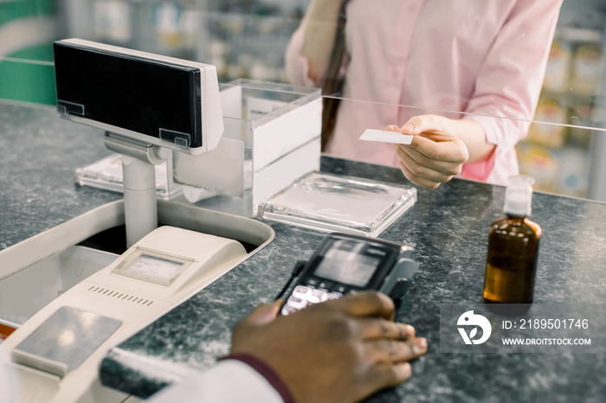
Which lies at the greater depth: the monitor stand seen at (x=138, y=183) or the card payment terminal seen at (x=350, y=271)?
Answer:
The monitor stand.
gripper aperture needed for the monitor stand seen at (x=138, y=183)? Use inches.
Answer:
1.6 inches.
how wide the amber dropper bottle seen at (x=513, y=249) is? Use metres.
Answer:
0.053 metres.
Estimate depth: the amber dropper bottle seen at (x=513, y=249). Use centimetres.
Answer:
107.1 centimetres.
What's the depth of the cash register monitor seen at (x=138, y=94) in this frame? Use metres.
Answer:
1.203 metres.
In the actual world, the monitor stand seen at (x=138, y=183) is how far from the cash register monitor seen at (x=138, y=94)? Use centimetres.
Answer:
14.0 centimetres.
